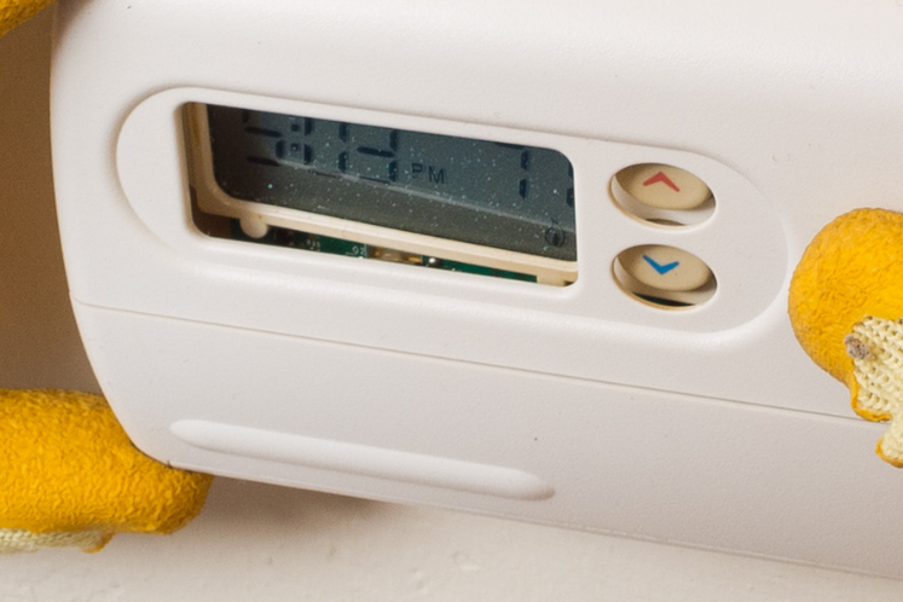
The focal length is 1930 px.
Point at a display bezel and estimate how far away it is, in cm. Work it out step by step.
Location: (340, 224)
Edge pixels: (190, 171), (572, 282)
Apparent size = sqrt((572 - 190)**2 + (282 - 171)**2) = 398 px
Physical size ~ 5.7 cm
Depth = focal length * physical size / apparent size = 1930 * 5.7 / 398 = 27.6 cm
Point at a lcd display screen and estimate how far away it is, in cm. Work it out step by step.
Location: (398, 178)
Edge pixels: (209, 139), (572, 212)
Apparent size = sqrt((572 - 209)**2 + (212 - 139)**2) = 370 px
Physical size ~ 5.2 cm
Depth = focal length * physical size / apparent size = 1930 * 5.2 / 370 = 27.1 cm
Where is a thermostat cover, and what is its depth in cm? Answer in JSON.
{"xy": [553, 86], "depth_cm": 24.2}
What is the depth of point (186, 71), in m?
0.258
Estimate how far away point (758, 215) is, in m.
0.250
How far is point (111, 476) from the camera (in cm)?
30.2
